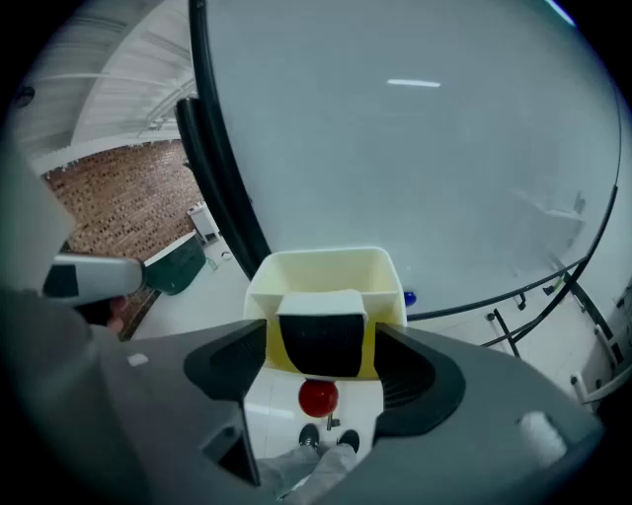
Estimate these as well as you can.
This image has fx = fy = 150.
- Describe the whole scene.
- A wide fisheye view shows a gripper in front of a large whiteboard in a bright indoor space. A brick wall and a white curved ceiling are visible on the left, along with a dark green object. Someone's legs and dark shoes show at the bottom, on a pale floor.
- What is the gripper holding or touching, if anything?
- A pale yellow container with a black-and-white object in it.
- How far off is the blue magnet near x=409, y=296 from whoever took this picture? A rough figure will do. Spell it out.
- seventeen centimetres
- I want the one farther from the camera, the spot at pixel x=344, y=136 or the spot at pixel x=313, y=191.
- the spot at pixel x=313, y=191
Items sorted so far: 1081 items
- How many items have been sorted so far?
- 1081 items
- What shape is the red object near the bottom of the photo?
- Round, like a ball.
